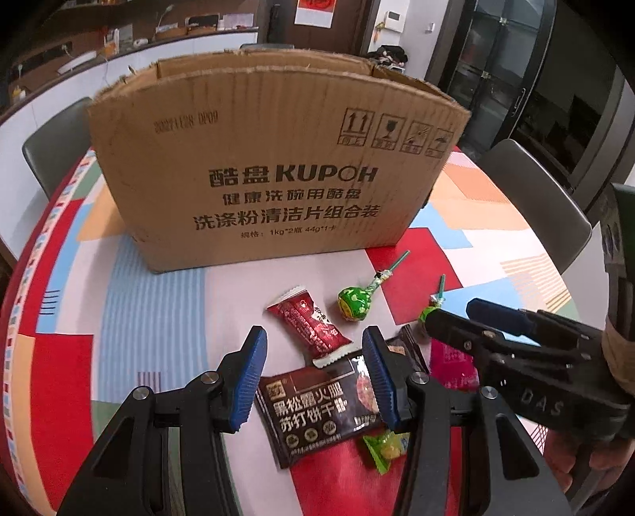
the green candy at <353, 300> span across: 23mm
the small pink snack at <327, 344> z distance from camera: 152mm
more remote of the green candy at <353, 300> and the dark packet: the green candy
